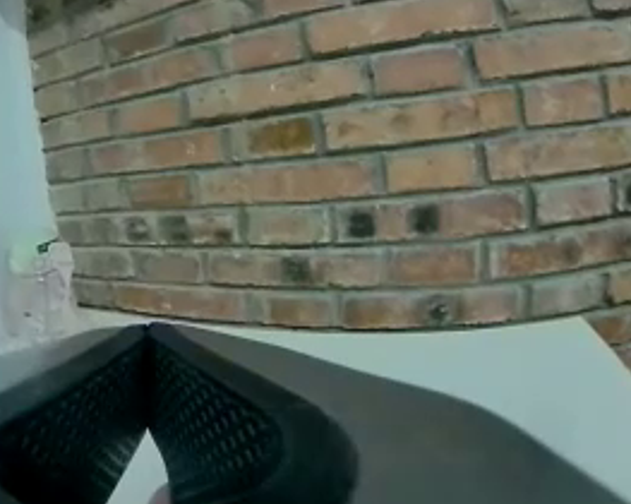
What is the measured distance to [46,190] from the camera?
0.51 m

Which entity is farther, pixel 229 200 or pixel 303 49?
pixel 229 200

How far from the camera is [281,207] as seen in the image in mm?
483

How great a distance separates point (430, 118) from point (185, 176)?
0.33 m

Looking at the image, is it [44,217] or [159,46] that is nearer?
[159,46]

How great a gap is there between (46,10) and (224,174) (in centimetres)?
44.7

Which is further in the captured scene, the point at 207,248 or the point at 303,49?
the point at 207,248

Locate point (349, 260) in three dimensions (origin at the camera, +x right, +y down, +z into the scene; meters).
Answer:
(0.043, 0.011, 0.499)

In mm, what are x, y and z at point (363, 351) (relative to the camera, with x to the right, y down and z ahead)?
(62, 123, 488)

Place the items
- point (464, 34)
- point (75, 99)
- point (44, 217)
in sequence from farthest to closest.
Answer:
point (44, 217), point (75, 99), point (464, 34)

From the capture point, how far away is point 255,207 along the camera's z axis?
1.594 ft

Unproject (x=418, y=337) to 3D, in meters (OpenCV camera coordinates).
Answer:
(0.133, 0.109, 0.506)

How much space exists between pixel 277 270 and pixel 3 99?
0.53 meters

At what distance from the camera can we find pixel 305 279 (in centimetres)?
51.2

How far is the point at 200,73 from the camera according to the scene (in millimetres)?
432

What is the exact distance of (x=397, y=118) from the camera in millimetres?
440

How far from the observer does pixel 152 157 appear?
1.561ft

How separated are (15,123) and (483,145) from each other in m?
0.70

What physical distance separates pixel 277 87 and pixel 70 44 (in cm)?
36.4

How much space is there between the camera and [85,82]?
0.45m

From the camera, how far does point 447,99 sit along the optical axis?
430 millimetres

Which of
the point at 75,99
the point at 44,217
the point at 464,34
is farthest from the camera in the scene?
the point at 44,217

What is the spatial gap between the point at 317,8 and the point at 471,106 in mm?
220
